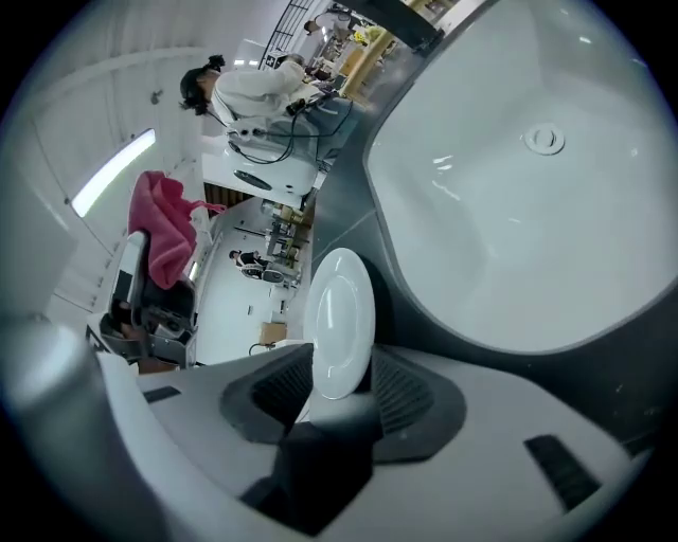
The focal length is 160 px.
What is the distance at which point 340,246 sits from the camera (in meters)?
0.196

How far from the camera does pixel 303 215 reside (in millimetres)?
3582

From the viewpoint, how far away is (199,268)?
11.918 feet

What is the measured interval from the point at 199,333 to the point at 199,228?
2.805 metres

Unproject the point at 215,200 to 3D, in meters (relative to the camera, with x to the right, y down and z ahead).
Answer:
(-3.155, -1.669, 3.277)

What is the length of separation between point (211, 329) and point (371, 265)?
5.231 meters

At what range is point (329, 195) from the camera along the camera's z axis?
294 mm

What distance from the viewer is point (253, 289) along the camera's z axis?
447.9 centimetres

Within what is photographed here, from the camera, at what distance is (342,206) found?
0.220 m

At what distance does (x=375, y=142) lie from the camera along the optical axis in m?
0.198

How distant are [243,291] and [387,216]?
5156mm

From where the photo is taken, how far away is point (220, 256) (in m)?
4.225

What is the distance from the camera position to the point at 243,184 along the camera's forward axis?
9.270 feet

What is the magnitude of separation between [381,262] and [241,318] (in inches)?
200.57

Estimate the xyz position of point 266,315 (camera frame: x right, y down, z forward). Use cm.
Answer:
(-221.1, 147.9, 442.0)

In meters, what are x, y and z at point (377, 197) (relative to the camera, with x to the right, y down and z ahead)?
(0.040, -0.074, 0.161)

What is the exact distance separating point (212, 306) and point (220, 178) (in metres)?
3.359
